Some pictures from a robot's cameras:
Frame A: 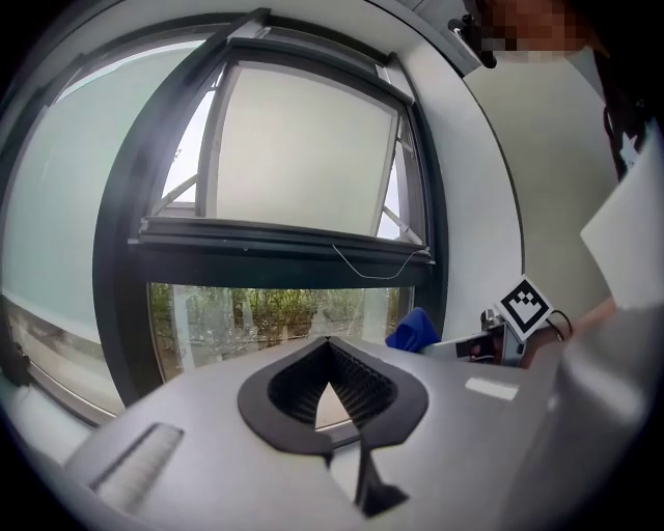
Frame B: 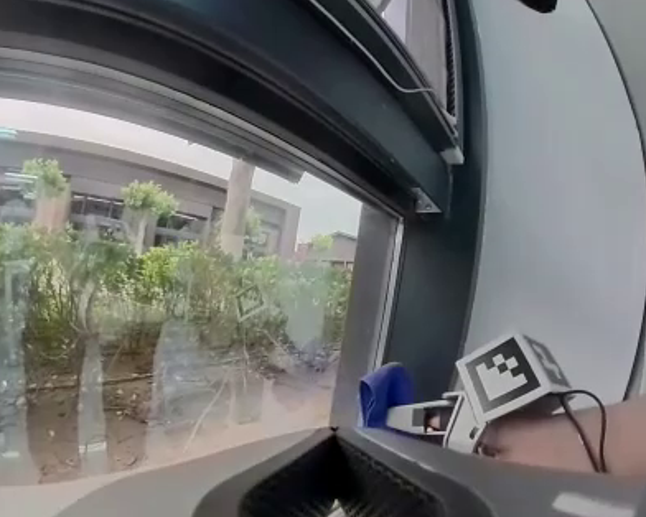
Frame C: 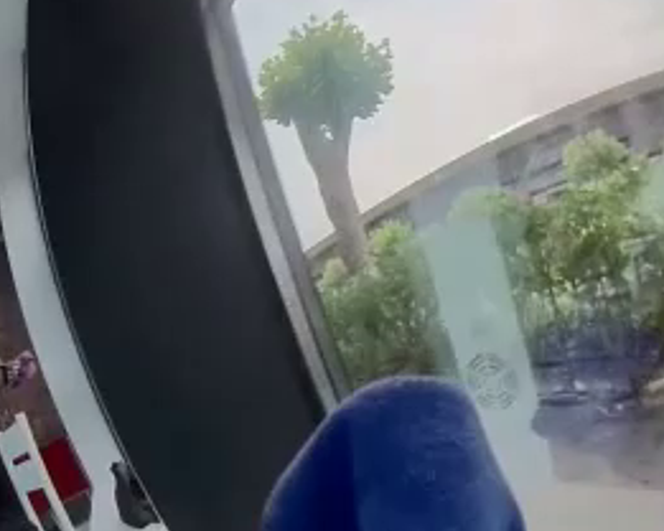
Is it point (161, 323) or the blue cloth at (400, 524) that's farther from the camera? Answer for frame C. Point (161, 323).
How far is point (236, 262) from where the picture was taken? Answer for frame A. Roughly 10.9 inches.
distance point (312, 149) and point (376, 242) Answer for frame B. Roughly 8.6 inches.
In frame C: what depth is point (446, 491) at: Roughly 3.1 inches.
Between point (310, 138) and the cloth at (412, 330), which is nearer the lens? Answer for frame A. The cloth at (412, 330).
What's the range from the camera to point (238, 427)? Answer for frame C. Roughly 8.9 inches.
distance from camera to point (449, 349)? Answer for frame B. Roughly 12.8 inches.
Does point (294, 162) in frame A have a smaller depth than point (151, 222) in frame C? No.
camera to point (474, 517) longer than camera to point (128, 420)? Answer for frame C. No.
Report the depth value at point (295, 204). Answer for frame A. Roughly 21.7 inches.
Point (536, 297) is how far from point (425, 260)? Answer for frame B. Roughly 6.7 inches.
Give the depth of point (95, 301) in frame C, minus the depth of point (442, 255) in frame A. -10.2 inches.
